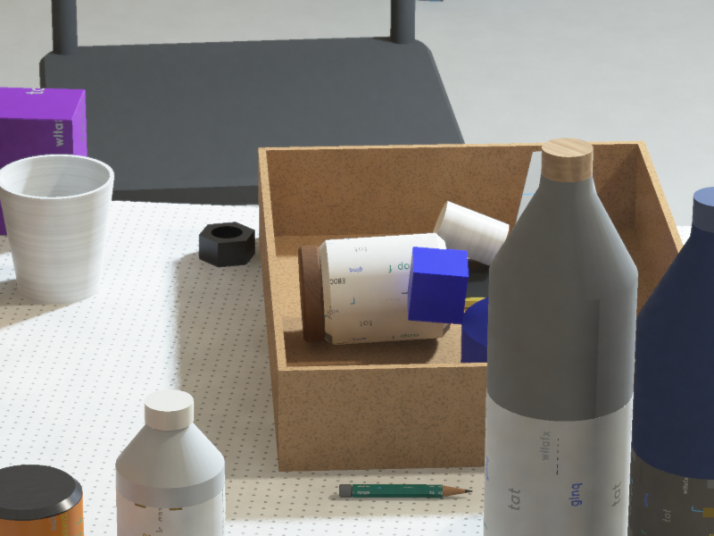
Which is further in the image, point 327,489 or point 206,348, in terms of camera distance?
point 206,348

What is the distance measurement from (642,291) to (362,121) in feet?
3.531

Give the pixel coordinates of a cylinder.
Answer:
(470,232)

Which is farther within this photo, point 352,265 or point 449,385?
point 352,265

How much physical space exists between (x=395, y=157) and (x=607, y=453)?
25.20 inches

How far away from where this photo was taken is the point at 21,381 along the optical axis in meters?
2.386

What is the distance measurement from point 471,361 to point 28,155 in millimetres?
447

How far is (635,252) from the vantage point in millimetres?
2593

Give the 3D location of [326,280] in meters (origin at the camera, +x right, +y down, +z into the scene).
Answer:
(-0.022, 0.009, 2.394)

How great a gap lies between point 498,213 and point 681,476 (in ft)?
2.385

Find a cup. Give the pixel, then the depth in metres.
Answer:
[56, 224], 2.470 metres

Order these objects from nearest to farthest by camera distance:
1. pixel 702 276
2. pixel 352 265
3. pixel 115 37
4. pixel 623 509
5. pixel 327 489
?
pixel 702 276
pixel 623 509
pixel 327 489
pixel 352 265
pixel 115 37

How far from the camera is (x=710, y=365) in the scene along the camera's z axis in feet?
6.187

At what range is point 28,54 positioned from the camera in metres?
5.088

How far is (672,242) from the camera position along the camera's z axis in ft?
8.002

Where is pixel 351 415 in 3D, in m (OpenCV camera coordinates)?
(-0.004, 0.099, 2.246)

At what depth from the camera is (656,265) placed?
2521mm

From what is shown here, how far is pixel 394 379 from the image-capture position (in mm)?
2237

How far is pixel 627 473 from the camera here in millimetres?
2029
